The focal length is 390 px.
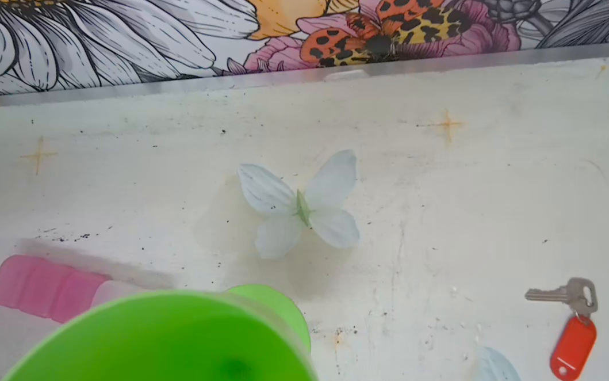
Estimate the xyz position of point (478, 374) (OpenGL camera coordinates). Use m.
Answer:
(0.133, -0.131, -0.283)

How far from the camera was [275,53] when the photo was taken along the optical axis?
1.233 feet

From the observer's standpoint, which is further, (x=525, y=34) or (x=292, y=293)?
(x=525, y=34)

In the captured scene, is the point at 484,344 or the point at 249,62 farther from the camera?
the point at 249,62

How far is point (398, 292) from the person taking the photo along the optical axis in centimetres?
30.6

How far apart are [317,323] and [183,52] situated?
0.262 m

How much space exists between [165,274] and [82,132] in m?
0.155

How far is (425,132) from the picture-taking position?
0.337 metres

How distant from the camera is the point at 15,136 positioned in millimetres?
389

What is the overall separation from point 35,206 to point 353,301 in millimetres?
296

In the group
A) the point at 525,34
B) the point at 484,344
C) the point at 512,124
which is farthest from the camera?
the point at 525,34

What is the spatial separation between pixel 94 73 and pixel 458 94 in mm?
355

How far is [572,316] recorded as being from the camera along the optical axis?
28.4cm

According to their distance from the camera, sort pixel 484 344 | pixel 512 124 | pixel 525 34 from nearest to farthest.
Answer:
pixel 484 344
pixel 512 124
pixel 525 34

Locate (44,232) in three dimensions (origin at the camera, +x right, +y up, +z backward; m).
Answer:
(-0.229, -0.035, -0.359)

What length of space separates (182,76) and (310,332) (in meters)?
0.269

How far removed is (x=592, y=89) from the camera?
327mm

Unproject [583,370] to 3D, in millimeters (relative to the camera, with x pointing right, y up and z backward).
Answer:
(210, -126, -275)

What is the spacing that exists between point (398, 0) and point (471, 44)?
0.317 feet

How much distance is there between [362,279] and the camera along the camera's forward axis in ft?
1.024

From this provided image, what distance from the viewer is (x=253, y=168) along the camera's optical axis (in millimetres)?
349

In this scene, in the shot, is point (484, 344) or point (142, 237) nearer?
point (484, 344)

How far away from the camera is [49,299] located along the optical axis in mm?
321
